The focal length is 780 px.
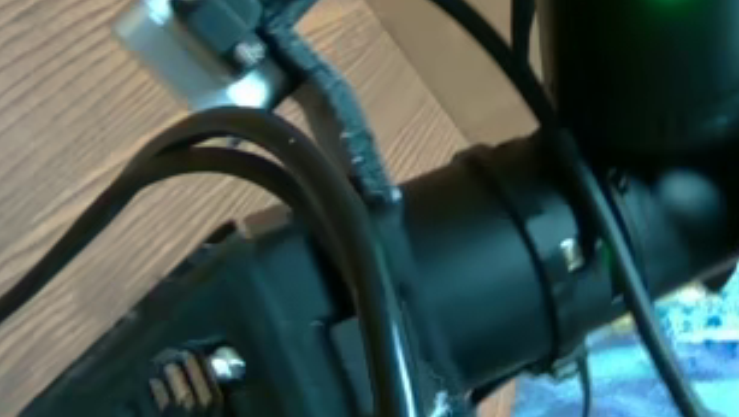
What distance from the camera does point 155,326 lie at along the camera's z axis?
0.522 ft

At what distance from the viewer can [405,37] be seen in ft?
2.980

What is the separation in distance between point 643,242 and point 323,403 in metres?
0.090

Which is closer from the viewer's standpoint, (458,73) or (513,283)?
(513,283)

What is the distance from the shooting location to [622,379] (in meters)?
1.088

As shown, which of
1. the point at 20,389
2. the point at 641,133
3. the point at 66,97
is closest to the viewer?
the point at 641,133

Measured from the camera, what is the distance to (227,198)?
23.73 inches

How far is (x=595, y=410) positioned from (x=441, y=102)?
0.527 metres

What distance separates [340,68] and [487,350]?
2.096 feet

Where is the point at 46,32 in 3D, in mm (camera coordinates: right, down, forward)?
(-217, -119, 539)

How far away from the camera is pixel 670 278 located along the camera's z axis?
0.198m

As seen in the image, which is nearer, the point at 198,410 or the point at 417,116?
the point at 198,410

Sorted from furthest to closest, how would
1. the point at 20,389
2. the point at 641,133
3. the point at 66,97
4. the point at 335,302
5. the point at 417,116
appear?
1. the point at 417,116
2. the point at 66,97
3. the point at 20,389
4. the point at 641,133
5. the point at 335,302

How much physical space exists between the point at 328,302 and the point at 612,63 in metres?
0.081

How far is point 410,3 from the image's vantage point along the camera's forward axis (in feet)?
2.903

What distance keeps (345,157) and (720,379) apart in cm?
100.8

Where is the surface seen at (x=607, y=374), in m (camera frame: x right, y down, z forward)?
(0.337, 0.234, 1.093)

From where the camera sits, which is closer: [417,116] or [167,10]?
[167,10]

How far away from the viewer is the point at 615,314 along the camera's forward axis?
198mm

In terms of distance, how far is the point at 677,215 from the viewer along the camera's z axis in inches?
7.58

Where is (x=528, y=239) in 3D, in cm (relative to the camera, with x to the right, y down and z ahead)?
(3.8, 0.7, 18.5)

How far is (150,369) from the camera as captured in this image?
0.161m

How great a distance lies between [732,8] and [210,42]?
113mm
